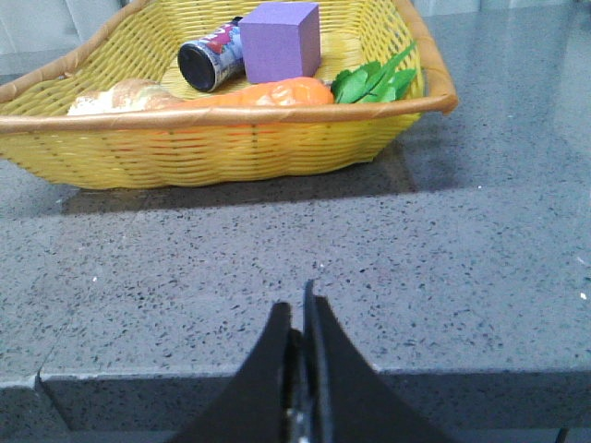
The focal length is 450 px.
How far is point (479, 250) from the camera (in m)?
0.225
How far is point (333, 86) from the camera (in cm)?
27.6
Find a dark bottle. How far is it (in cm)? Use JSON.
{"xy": [207, 63], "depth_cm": 42.6}
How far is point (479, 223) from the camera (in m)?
0.242
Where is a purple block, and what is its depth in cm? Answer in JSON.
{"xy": [281, 40], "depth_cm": 41.4}
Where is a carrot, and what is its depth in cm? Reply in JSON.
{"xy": [264, 95], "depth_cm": 26.3}
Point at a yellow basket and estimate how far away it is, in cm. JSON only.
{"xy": [232, 148], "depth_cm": 26.1}
